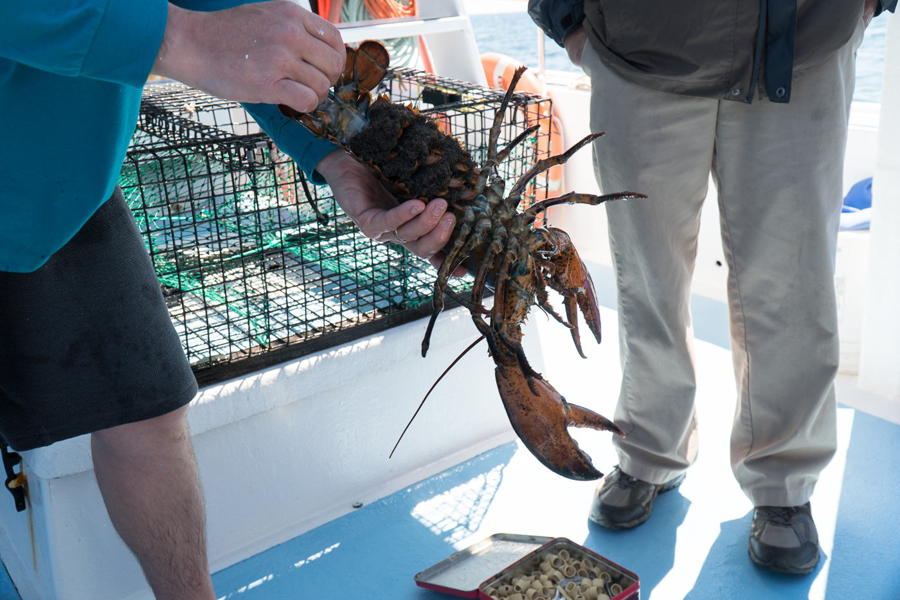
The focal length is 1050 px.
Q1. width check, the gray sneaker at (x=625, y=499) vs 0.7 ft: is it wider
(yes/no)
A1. No

